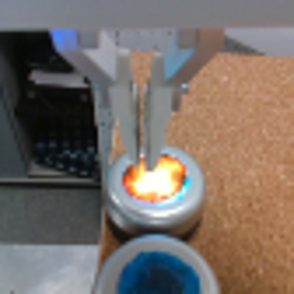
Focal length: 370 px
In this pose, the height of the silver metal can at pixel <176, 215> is 3.8 cm.
